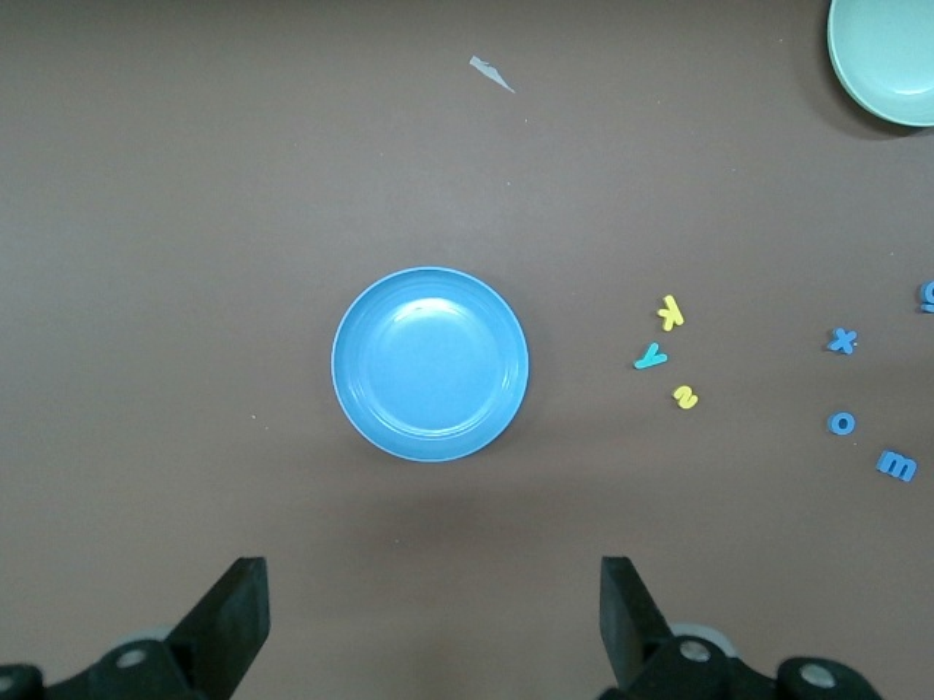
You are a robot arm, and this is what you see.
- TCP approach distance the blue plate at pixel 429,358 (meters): 0.42
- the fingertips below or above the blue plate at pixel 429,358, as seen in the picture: below
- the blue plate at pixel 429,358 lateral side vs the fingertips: left
